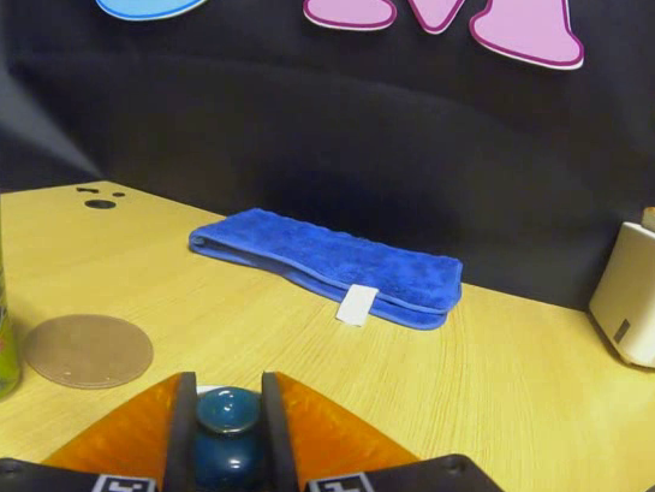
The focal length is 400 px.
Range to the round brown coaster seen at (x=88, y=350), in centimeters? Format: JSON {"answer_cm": 22.8}
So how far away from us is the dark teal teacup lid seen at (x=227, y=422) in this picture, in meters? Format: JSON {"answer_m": 0.112}
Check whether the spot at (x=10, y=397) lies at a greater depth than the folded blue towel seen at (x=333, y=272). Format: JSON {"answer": false}
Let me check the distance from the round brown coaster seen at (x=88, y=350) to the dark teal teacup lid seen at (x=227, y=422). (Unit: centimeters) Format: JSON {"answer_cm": 17.9}
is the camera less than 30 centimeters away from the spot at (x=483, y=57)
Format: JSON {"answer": false}
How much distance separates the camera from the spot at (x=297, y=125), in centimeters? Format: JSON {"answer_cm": 55.4}
